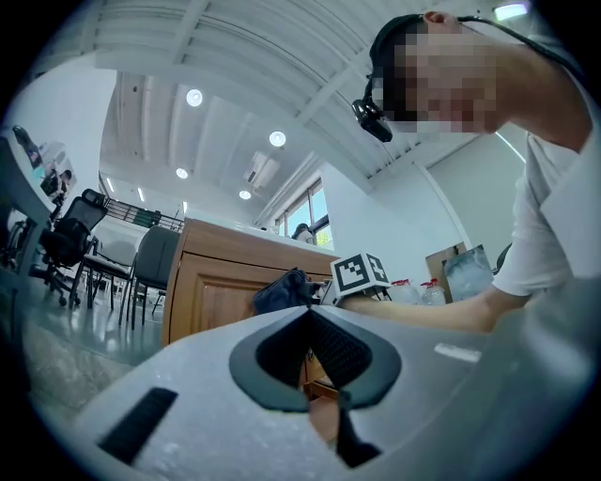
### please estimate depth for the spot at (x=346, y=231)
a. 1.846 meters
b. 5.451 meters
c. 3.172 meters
c.

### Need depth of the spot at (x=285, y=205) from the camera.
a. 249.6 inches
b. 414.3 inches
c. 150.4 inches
a.

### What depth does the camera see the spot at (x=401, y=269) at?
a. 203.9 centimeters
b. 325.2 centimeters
a.

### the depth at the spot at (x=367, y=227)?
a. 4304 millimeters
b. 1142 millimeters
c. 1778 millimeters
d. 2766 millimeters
d.

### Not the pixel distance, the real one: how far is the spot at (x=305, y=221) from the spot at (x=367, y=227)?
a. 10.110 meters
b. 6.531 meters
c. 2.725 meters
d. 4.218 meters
c.

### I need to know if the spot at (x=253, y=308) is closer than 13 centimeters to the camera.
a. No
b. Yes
a.

